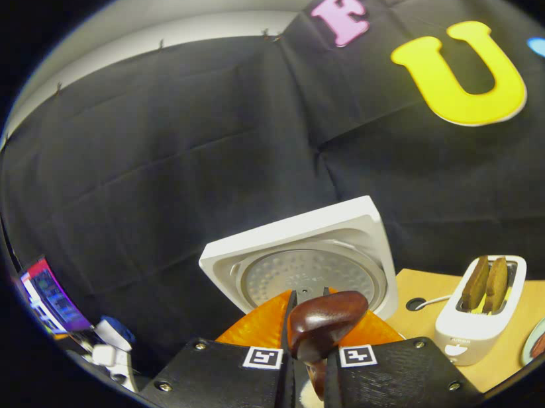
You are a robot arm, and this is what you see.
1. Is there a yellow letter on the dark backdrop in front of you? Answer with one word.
Yes
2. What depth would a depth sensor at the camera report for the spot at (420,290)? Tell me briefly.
Roughly 42.7 cm from the viewpoint.
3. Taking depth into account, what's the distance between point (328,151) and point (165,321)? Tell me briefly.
I'd say 117.9 cm.
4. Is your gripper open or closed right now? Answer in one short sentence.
It is closed around a dark brown object.
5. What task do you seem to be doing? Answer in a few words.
Moving a glossy dark brown object
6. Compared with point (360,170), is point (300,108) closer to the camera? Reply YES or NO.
NO
